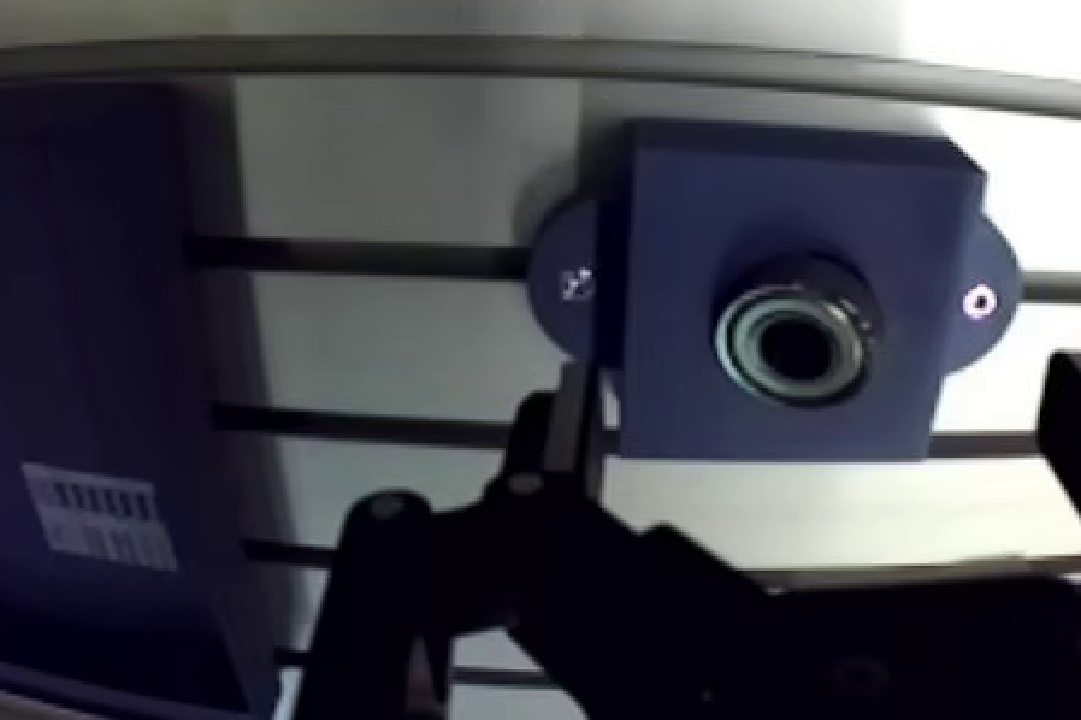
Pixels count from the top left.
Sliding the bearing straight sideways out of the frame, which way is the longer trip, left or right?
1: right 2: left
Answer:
2
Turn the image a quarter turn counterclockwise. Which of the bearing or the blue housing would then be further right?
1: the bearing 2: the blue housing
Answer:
1
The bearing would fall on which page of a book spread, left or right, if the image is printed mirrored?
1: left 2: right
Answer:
1
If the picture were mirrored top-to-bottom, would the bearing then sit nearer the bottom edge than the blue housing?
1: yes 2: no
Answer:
2
